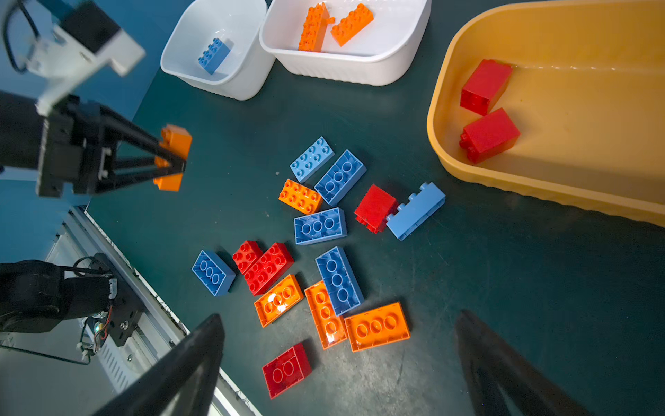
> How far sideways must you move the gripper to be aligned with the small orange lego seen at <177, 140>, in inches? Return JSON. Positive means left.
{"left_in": 6.7}
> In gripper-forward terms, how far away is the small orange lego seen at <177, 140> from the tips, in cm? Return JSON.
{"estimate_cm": 19.1}
